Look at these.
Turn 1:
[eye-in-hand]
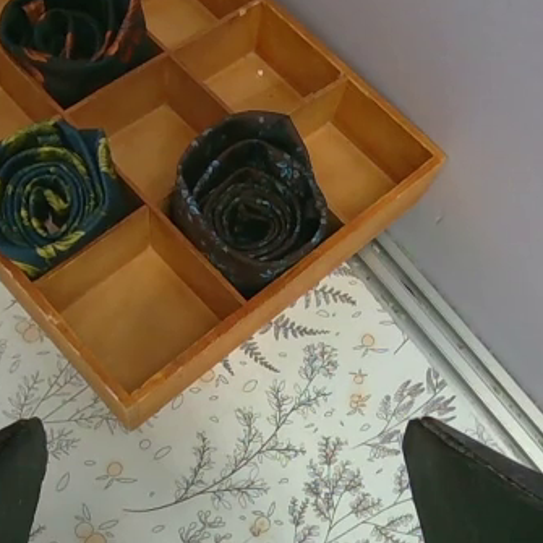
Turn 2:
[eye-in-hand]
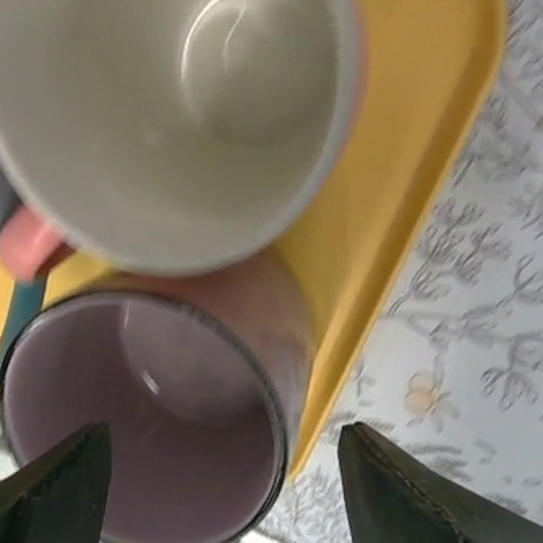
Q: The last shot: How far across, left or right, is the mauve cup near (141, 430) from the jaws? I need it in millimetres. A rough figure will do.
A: left 32 millimeters
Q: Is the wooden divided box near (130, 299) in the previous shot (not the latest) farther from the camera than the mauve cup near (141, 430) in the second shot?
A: yes
